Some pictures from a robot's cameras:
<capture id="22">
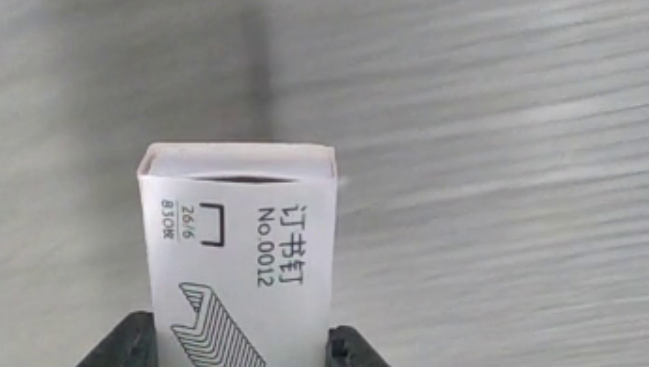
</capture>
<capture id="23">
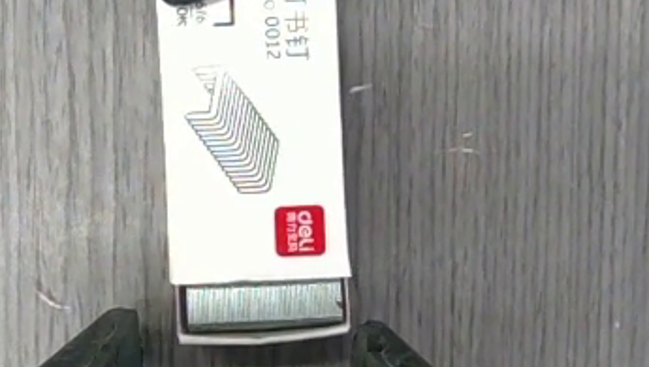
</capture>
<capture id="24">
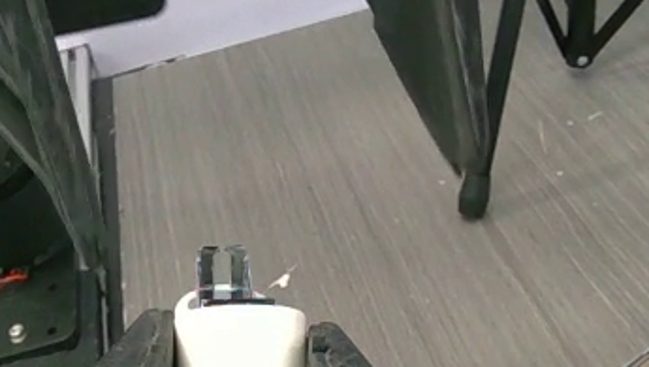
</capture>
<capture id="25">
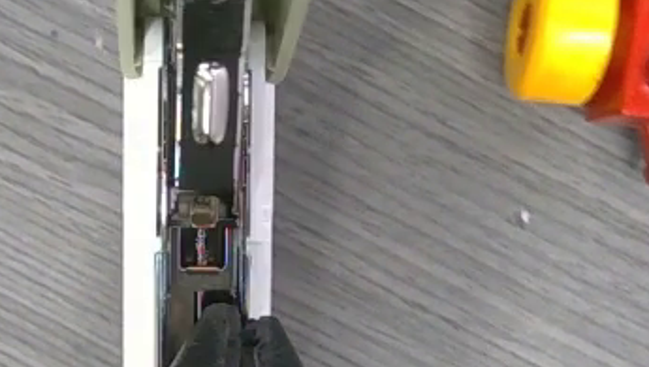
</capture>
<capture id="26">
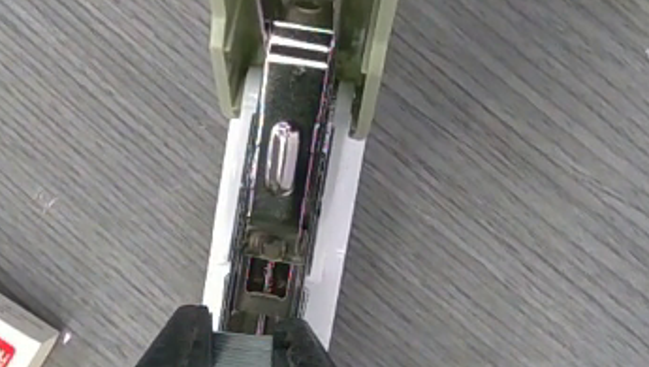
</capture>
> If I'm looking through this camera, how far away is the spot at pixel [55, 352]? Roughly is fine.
19 cm.
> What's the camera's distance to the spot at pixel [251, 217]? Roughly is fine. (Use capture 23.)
14 cm.
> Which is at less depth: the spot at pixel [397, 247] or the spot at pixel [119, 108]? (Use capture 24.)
The spot at pixel [397, 247].
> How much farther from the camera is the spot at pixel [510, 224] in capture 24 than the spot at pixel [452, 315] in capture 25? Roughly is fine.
32 cm.
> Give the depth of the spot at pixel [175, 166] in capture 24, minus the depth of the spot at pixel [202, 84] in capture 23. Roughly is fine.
47 cm.
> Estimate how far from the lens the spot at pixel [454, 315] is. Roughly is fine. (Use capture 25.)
17 cm.
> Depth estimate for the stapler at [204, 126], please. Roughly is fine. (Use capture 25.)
14 cm.
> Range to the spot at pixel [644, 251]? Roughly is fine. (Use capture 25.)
17 cm.
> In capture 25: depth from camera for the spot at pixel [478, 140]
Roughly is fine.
17 cm.
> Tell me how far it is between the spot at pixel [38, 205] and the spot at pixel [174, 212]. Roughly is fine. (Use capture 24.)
10 cm.
